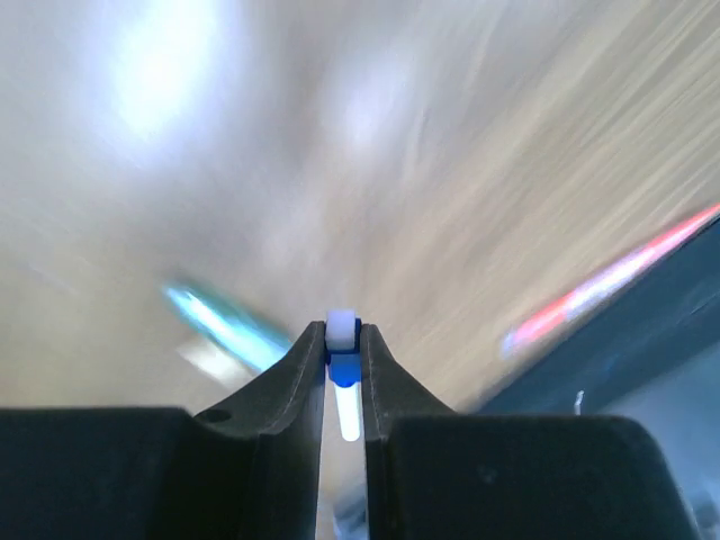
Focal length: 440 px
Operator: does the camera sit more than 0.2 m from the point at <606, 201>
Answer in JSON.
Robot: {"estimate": true}
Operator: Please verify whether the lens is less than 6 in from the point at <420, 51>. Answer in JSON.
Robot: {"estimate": false}
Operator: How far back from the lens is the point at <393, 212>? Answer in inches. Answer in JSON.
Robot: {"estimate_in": 9.4}
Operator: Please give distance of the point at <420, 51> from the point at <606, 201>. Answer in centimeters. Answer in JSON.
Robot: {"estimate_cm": 14.4}
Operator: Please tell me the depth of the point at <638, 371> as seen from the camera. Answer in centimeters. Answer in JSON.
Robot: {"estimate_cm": 37.2}
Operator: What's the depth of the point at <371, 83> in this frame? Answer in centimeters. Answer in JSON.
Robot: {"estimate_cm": 19.6}
